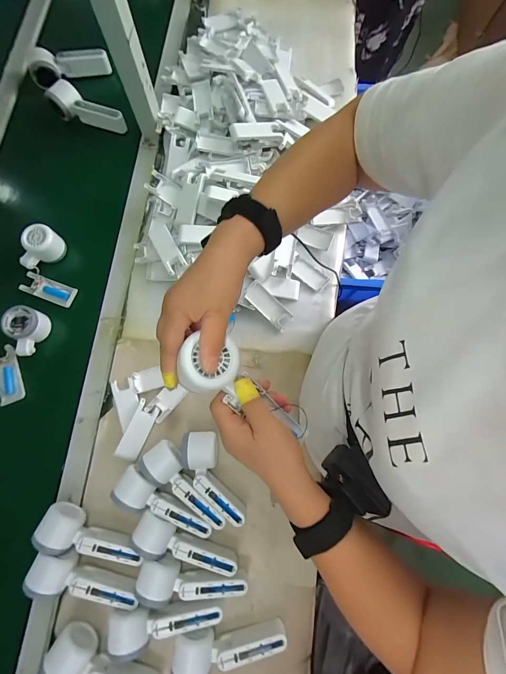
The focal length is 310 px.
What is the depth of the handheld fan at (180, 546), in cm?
50.2
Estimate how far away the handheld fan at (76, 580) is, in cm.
48.6
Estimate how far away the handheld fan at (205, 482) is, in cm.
52.9
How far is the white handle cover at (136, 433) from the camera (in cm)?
55.2
